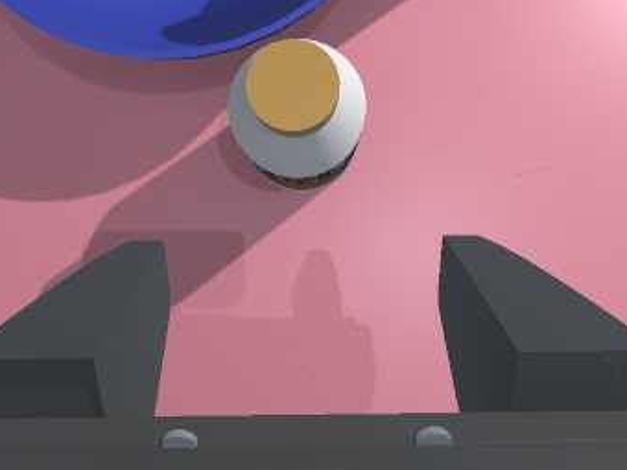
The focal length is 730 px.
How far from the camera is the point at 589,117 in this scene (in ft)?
1.106

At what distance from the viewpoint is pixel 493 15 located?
1.112 feet

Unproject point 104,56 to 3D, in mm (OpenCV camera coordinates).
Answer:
(-100, -86, 341)

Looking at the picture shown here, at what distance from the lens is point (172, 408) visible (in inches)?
13.22

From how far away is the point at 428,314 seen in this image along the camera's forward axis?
336mm

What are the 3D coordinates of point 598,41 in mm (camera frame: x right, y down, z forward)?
(132, -90, 338)

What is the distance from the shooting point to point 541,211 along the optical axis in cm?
33.6

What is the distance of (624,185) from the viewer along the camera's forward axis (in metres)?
0.336

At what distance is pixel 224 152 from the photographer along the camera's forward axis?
339 millimetres

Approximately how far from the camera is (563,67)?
338 millimetres
